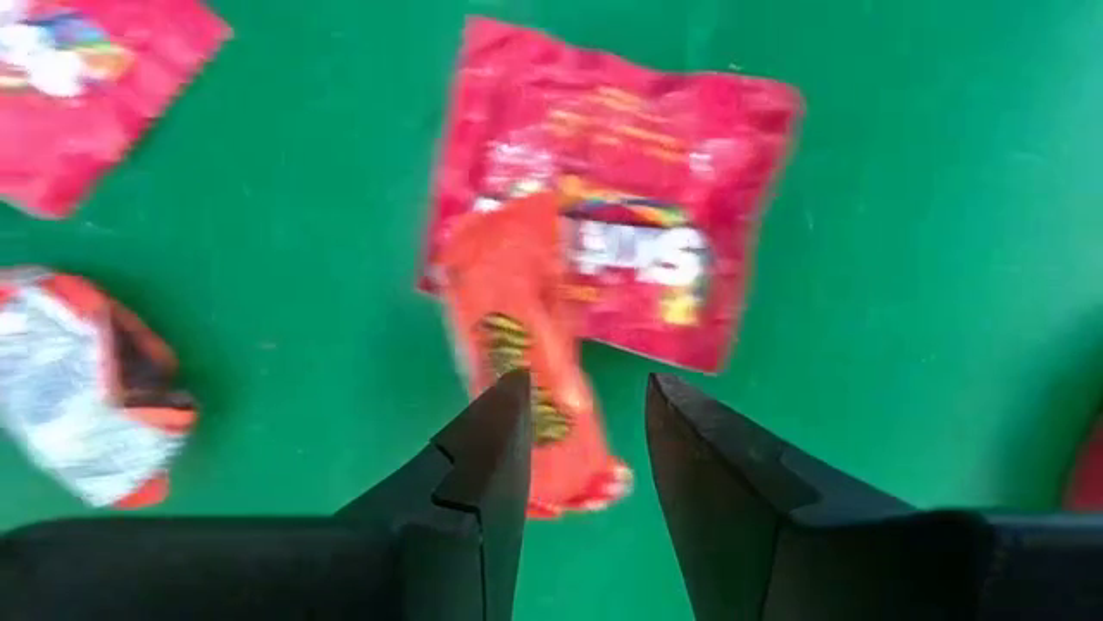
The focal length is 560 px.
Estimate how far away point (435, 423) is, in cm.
15.5
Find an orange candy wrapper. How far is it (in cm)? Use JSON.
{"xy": [504, 268], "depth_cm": 12.9}
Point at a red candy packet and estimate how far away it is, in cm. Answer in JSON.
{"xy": [657, 145], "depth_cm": 13.6}
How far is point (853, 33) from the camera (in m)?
0.14
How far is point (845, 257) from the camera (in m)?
0.15
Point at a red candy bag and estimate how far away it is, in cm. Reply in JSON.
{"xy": [100, 57], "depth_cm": 14.1}
